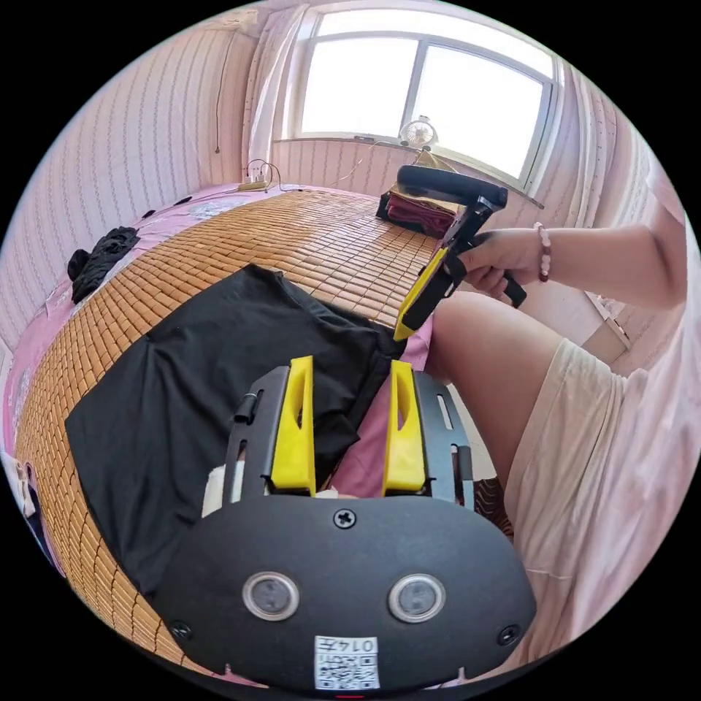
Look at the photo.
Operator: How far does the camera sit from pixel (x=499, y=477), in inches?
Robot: approximately 8.3 inches
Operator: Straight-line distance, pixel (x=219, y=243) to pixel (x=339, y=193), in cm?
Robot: approximately 84.1 centimeters
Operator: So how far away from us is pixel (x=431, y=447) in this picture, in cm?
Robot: approximately 7.1 centimeters
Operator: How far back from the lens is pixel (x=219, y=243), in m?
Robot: approximately 0.452 meters
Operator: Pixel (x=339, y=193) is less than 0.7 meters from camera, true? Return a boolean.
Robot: false
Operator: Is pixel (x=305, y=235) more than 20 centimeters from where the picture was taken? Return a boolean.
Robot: true
